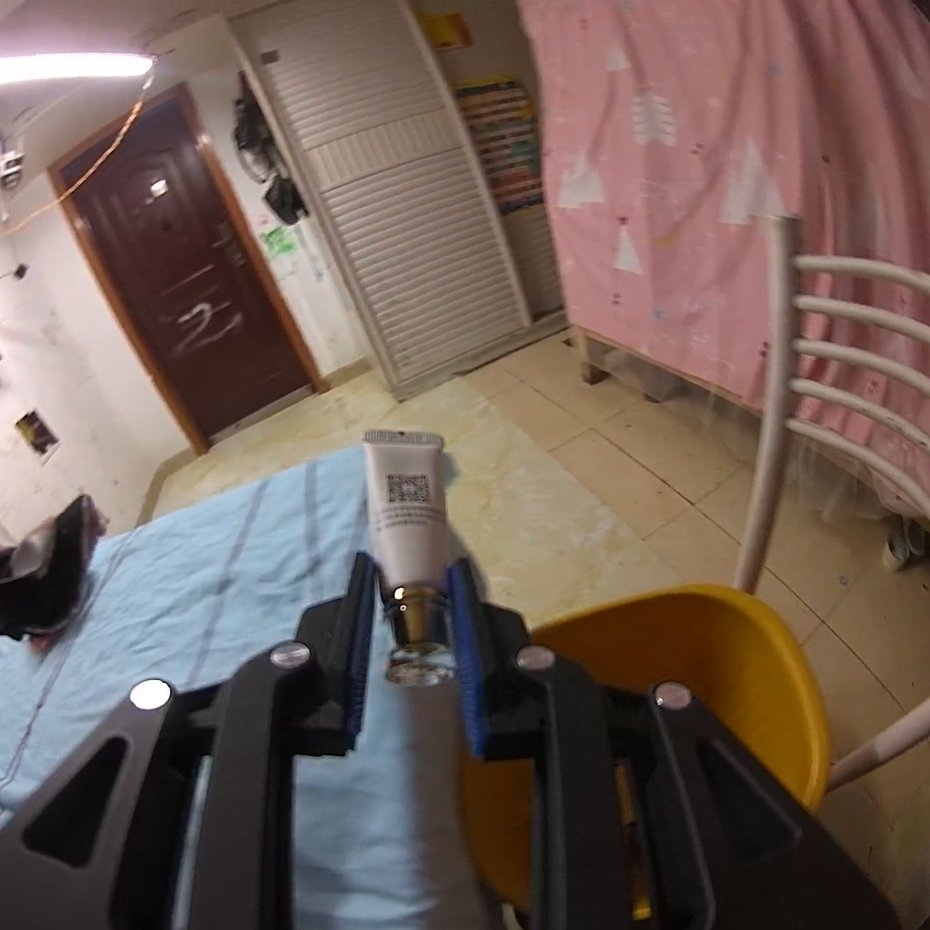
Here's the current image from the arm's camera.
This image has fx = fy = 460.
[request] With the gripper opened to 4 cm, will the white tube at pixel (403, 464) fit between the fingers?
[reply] Yes.
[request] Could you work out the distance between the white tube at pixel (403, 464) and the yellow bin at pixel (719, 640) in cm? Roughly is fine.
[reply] 28
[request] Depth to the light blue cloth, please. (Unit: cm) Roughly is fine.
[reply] 27
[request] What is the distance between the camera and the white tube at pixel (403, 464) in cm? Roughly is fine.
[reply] 14
